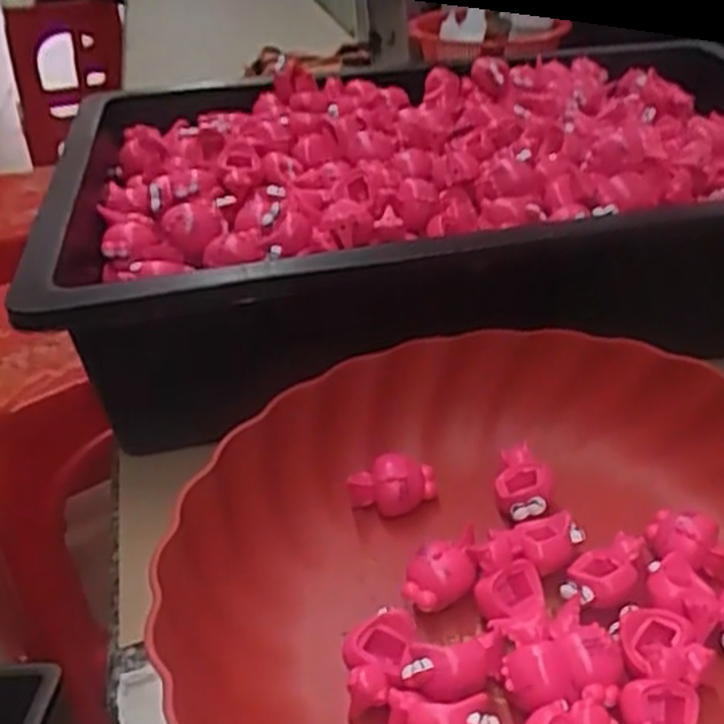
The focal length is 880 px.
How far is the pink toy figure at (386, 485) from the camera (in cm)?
36.8
